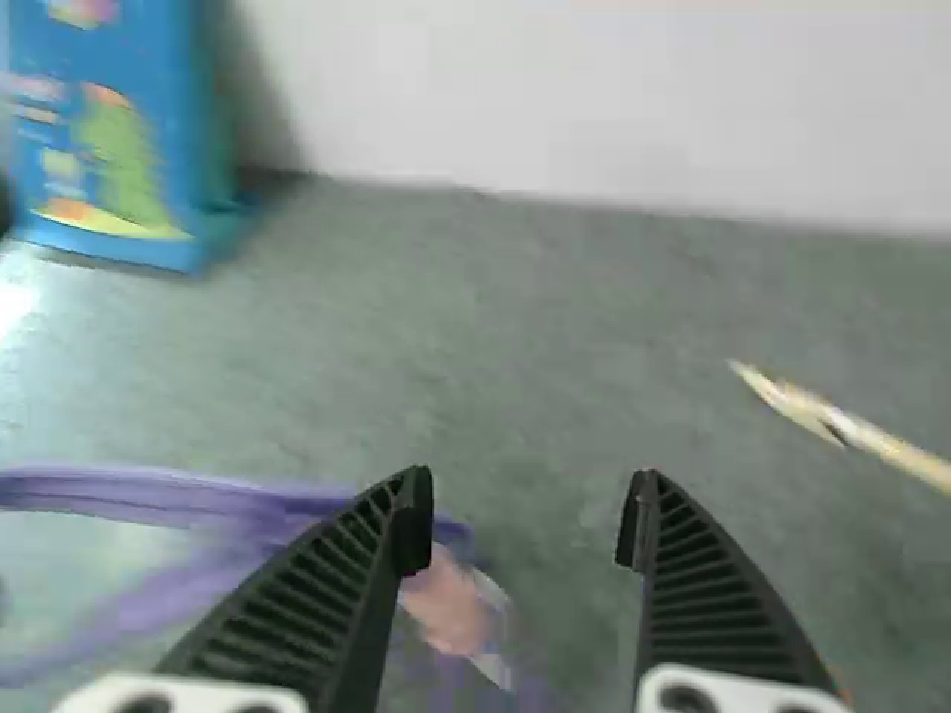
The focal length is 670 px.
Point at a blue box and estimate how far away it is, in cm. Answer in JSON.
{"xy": [112, 134], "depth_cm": 47.3}
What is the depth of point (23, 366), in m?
0.450
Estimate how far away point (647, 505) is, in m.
0.117
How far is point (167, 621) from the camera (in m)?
0.321
